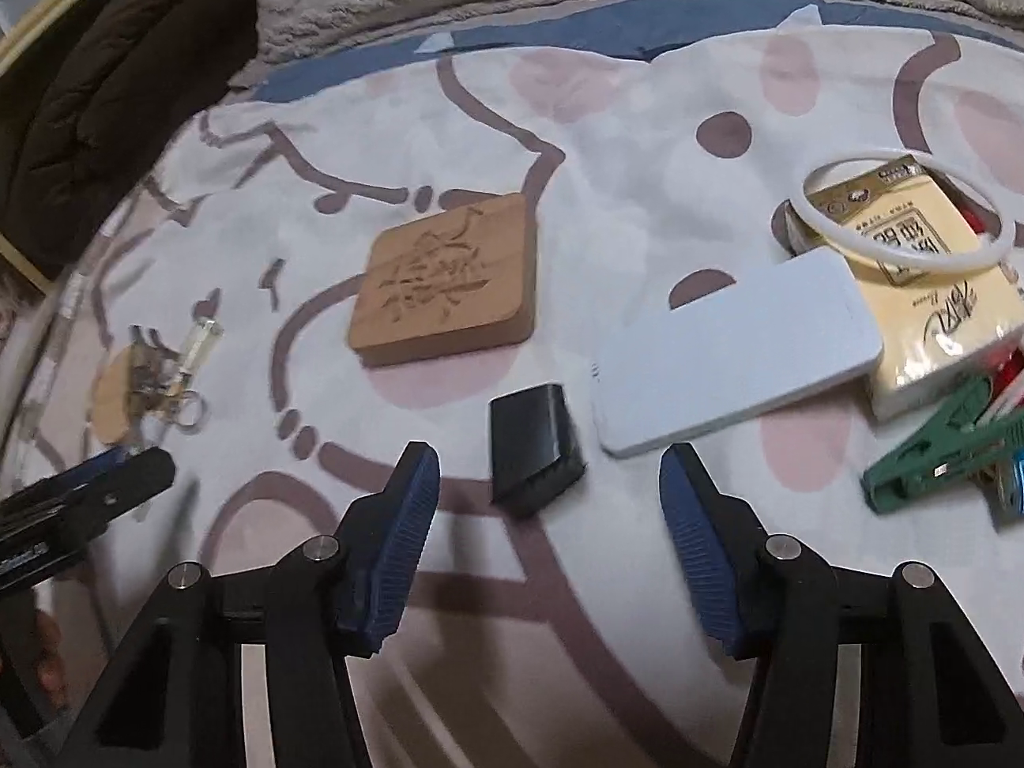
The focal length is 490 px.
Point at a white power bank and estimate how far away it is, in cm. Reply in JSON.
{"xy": [794, 329], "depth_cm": 11.7}
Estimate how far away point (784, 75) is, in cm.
17.8
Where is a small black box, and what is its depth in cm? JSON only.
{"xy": [536, 457], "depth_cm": 11.9}
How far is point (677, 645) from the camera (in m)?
0.099
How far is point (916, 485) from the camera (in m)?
0.090
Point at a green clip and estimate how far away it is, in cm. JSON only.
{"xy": [948, 449], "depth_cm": 8.8}
